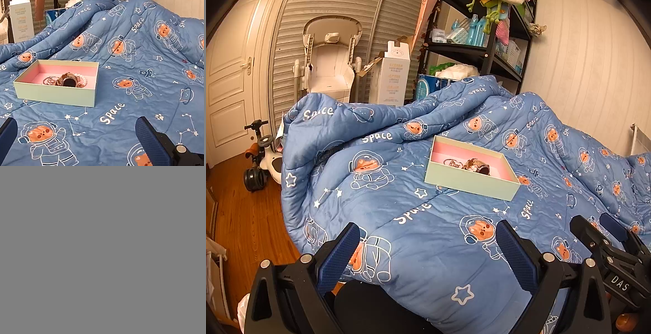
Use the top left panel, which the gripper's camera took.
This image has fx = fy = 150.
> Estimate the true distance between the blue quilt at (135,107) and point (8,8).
It comes to 29.5 in.
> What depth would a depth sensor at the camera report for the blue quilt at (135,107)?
Maybe 13.0 in.
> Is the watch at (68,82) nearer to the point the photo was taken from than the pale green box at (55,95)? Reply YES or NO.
NO
